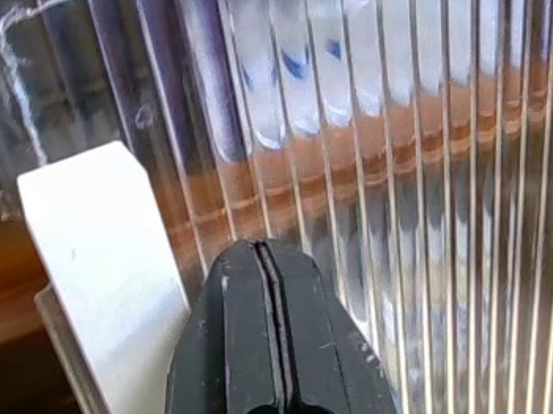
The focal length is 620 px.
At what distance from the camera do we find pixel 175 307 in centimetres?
9.8

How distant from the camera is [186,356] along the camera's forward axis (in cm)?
7.8

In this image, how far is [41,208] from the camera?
9.0 cm

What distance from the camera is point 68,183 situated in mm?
93

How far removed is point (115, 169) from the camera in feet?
0.32

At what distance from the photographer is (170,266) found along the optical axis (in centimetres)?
9.5

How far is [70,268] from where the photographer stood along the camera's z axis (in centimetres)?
9.0

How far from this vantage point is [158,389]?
0.10m
